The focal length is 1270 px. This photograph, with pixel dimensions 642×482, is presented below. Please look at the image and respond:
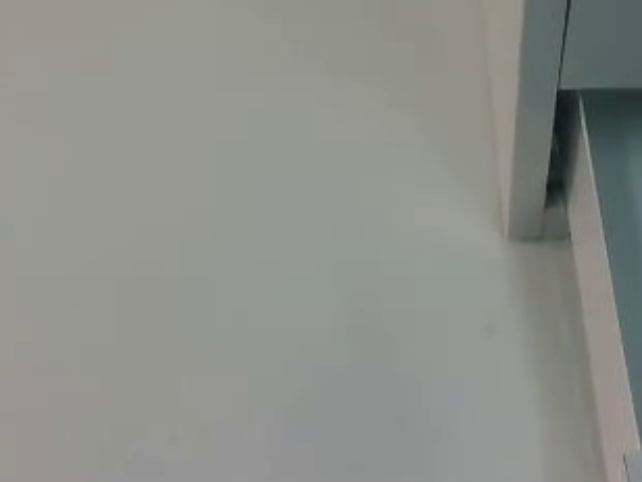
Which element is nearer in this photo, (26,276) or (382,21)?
(26,276)

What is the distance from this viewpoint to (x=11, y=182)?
59.7 cm

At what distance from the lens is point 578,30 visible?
1.495 feet

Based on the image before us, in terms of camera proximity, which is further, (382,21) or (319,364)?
(382,21)

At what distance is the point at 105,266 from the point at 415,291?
13.6 cm

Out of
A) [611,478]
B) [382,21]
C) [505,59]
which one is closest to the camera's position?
[611,478]

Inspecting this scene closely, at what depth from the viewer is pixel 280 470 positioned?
50.2cm

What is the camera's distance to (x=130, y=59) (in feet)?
2.10

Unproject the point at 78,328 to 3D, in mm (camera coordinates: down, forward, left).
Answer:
(37, 548, 101)

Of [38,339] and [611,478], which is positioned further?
[38,339]

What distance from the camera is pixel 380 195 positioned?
581mm

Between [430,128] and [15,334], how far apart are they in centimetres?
20.8

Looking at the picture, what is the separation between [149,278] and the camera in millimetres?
561

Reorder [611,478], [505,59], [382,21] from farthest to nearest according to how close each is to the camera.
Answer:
[382,21] → [505,59] → [611,478]

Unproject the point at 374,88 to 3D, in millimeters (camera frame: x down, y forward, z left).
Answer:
(-74, 620, -26)

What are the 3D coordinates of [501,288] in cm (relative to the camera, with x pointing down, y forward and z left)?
(2.1, 54.6, -7.8)

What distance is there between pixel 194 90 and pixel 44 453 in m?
0.20

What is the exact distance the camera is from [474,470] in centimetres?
49.7

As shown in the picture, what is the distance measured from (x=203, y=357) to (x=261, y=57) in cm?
17.3

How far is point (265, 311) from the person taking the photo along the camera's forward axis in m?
0.55

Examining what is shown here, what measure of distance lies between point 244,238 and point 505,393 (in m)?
0.14

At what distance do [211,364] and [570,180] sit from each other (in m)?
0.17

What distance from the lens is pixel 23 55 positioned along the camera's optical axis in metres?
0.65
